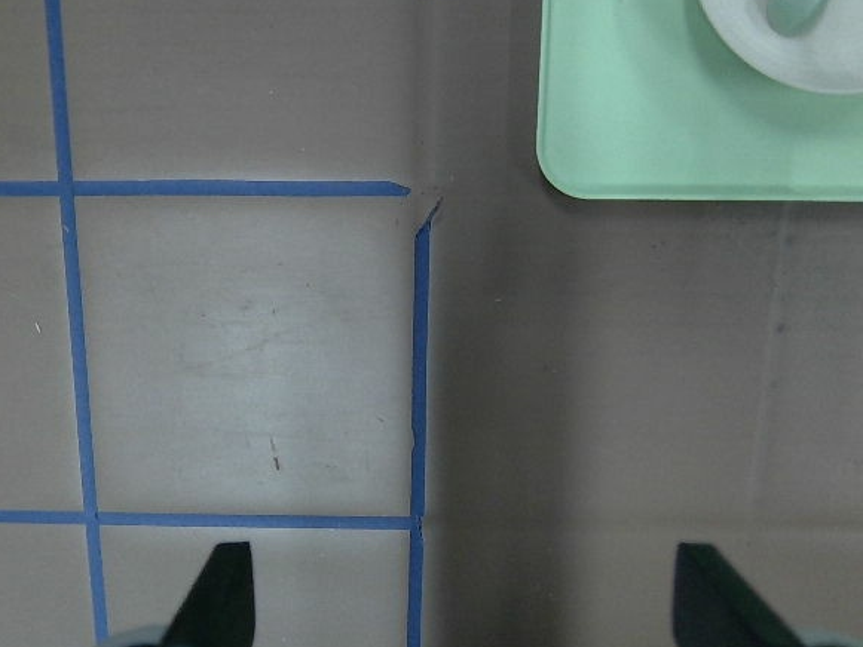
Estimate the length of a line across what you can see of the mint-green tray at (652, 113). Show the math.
True size ~ 17.0 cm
Opposite edges: (541, 88), (803, 91)
Size in pixels = sqrt((803 - 541)**2 + (91 - 88)**2) = 262 px
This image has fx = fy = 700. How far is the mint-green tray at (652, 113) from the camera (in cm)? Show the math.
Depth = focal length * true size / size in pixels = 700 * 17.0 / 262 = 45.4 cm
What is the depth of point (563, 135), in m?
0.457
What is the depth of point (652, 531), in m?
0.511
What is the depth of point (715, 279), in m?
0.475
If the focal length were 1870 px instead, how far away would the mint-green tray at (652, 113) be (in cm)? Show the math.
Depth = focal length * true size / size in pixels = 1870 * 17.0 / 262 = 121.3 cm
